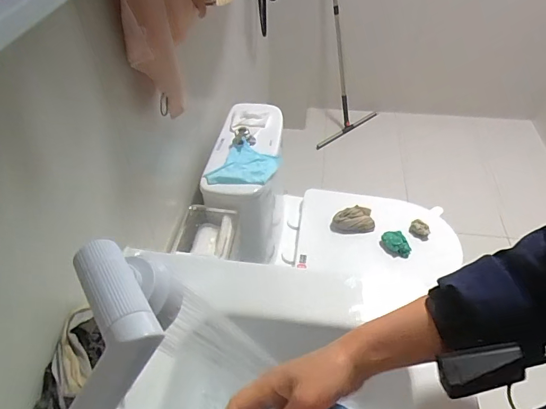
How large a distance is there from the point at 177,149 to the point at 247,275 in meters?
0.433

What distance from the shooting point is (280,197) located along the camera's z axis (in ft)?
4.527

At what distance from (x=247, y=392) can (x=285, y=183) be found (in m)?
1.839

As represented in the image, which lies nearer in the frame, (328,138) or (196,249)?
(196,249)

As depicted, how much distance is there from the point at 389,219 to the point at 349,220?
0.441 feet

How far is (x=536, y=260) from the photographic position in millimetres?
353

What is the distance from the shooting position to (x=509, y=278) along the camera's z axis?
1.185ft

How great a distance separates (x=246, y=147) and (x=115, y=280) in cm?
79.8

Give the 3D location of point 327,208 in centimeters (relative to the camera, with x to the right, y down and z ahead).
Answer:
(17.4, 1.3, 129.5)

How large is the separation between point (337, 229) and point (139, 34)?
87.1 centimetres

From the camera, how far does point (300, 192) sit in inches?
89.76

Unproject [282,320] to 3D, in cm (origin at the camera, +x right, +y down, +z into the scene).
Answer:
(1.3, 15.7, 54.7)

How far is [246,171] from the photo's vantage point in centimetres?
93.3

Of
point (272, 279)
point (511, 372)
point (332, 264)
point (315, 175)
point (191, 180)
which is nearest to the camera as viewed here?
point (511, 372)

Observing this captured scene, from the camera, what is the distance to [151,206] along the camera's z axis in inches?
35.13

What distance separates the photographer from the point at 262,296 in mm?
565

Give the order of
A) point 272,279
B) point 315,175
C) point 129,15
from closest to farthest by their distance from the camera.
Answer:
point 129,15
point 272,279
point 315,175

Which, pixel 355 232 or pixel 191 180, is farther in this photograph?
pixel 355 232

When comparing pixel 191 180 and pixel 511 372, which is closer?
pixel 511 372

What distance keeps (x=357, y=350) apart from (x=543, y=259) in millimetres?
182

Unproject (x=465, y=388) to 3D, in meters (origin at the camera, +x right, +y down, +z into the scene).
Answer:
(0.163, 0.156, 0.344)

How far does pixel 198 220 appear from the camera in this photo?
94.7 centimetres

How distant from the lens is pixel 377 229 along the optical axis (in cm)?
125.7
